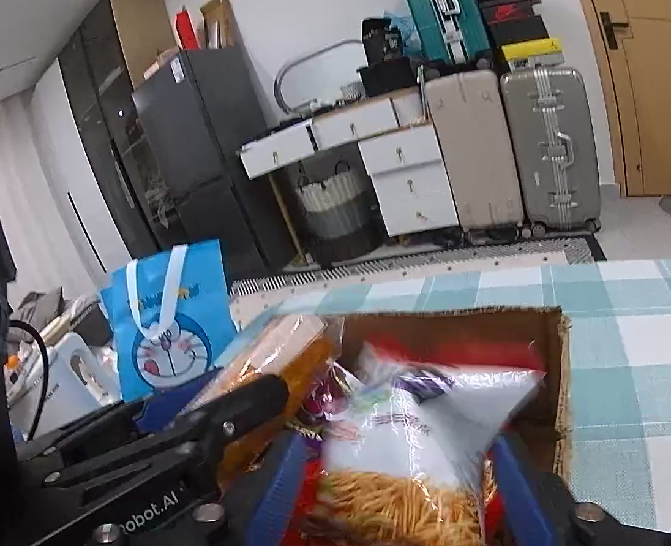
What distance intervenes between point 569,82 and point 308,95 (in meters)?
1.48

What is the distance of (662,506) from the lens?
0.400ft

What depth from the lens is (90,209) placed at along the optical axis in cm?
284.9

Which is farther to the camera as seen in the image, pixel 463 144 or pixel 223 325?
pixel 463 144

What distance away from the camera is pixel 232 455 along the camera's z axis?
134 millimetres

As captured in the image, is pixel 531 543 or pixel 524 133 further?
pixel 524 133

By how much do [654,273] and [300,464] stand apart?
1.428 ft

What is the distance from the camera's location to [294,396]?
16.0 centimetres

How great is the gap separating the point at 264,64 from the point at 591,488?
265.3cm

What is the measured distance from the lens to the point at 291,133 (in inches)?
70.42

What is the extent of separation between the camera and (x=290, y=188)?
227.4cm

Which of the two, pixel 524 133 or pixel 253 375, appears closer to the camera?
pixel 253 375

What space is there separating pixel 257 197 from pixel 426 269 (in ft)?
3.76

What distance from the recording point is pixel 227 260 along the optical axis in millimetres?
2380

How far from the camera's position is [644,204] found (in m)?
1.56

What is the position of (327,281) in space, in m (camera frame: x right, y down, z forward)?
(-0.042, 0.043, 1.905)

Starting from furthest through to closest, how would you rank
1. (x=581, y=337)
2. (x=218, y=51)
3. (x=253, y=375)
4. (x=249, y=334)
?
(x=218, y=51), (x=249, y=334), (x=581, y=337), (x=253, y=375)

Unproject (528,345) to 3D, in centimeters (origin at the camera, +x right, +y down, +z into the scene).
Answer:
(10.8, 3.8, 18.9)

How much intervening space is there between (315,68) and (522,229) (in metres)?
1.52

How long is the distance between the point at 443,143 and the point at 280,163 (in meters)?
0.81

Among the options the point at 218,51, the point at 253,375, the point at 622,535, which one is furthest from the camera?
the point at 218,51

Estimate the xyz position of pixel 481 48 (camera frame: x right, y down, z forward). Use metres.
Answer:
(0.575, -1.031, 1.367)

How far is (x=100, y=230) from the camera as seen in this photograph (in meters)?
2.94
